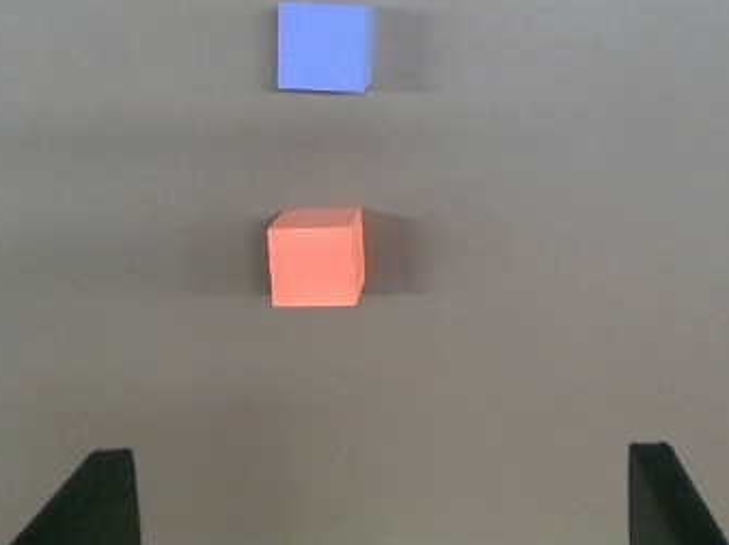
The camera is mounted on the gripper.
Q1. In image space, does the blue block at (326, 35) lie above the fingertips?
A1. Yes.

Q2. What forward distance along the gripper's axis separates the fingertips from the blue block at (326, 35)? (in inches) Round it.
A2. 17 inches forward.

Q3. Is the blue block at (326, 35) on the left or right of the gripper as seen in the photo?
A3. My answer: left.

